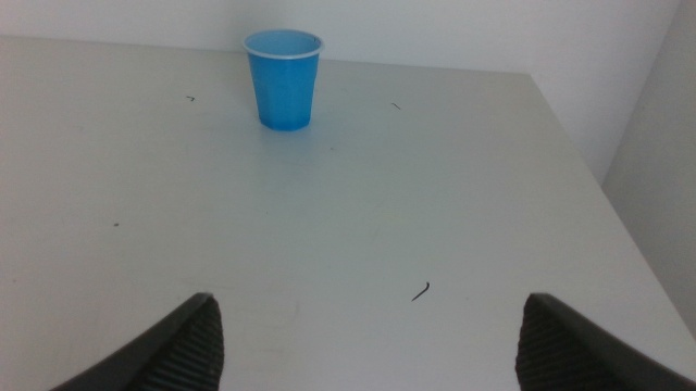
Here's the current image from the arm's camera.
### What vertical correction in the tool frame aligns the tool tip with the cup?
Offset is 0.009 meters up.

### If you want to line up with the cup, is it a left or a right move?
Left!

